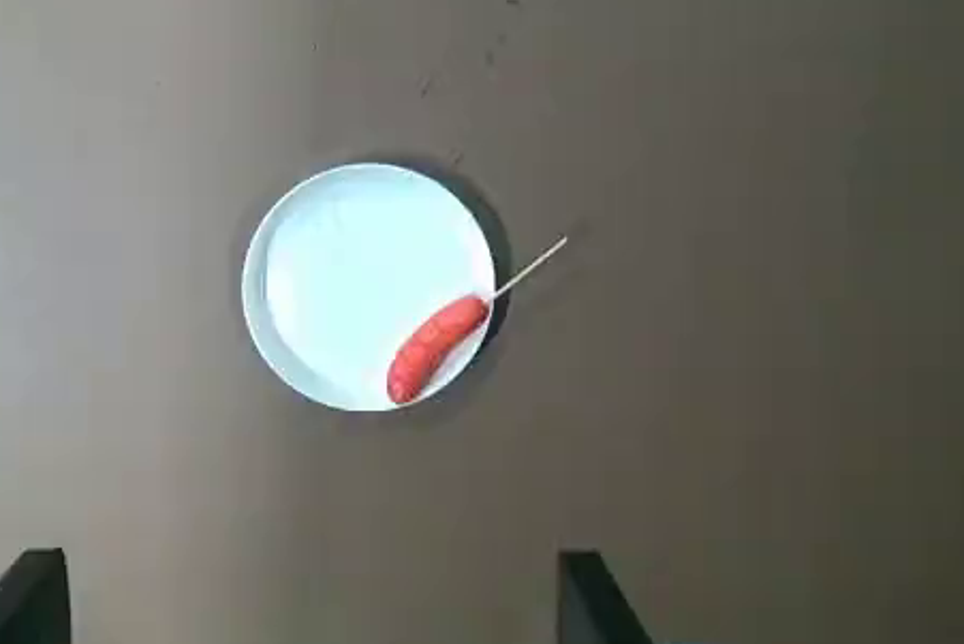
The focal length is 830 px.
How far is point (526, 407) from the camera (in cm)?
64.1
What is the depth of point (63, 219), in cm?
60.5
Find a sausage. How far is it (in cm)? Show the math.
Pixel: (458, 319)
Endpoints: (389, 393), (474, 296)
Span in pixels = √((474 - 389)² + (393 - 296)²) = 129 px
Actual span ≈ 9.4 cm
Depth = focal length · actual span / span in pixels = 830 · 9.4 / 129 = 60.5 cm
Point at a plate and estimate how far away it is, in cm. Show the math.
Pixel: (368, 244)
Endpoints: (277, 372), (438, 184)
Span in pixels = √((438 - 277)² + (372 - 184)²) = 248 px
Actual span ≈ 18.2 cm
Depth = focal length · actual span / span in pixels = 830 · 18.2 / 248 = 60.9 cm
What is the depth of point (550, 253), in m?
0.620
